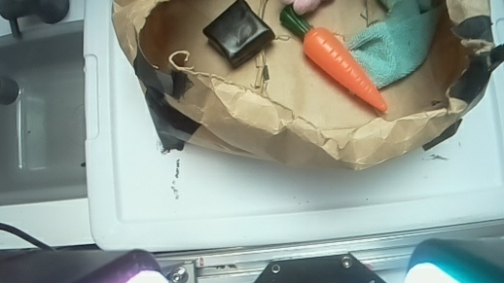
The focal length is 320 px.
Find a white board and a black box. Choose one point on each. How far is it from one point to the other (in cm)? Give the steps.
White board: at (303, 195), depth: about 28.9 cm
Black box: at (238, 31), depth: about 27.6 cm
Difference across the image: about 15.4 cm
Depth difference = 28.9 - 27.6 = 1.3 cm
Total distance = sqrt(difference across the image^2 + depth difference^2) = sqrt(15.4^2 + 1.3^2) = 15.5 cm
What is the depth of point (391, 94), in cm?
29.2
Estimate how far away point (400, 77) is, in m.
0.29
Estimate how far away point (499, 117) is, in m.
0.29
